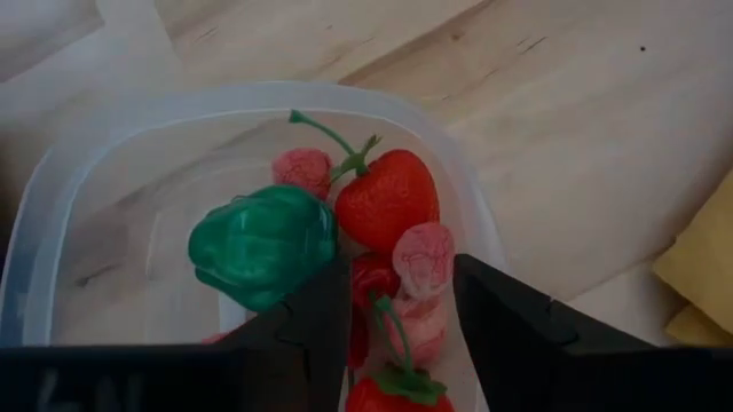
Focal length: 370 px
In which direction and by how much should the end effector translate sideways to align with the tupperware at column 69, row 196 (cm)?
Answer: 16.2 centimeters to the left
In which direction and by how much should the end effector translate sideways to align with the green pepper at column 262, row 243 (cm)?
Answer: 4.4 centimeters to the left
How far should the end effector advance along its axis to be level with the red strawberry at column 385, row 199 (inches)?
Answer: 0.9 inches
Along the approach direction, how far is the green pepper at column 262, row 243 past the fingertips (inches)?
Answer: 0.5 inches
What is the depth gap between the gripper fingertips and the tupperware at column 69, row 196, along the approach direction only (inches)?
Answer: 3.1 inches
